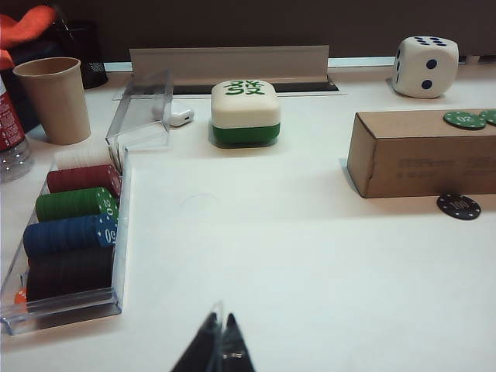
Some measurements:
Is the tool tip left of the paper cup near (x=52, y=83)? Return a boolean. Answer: False
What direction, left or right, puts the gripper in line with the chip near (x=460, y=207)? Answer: right
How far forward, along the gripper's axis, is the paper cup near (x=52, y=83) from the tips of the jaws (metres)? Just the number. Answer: 0.345
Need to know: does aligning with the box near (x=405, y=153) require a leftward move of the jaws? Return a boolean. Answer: False
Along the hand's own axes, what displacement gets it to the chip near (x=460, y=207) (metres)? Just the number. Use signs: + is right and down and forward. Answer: 0.206, 0.104, 0.227
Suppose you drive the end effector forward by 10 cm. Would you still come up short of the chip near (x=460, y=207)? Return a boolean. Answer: True
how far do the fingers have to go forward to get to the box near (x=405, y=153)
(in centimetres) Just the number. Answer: 24.1
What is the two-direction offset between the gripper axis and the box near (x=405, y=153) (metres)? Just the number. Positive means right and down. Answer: 0.148, 0.053
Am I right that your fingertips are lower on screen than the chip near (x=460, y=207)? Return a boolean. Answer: True
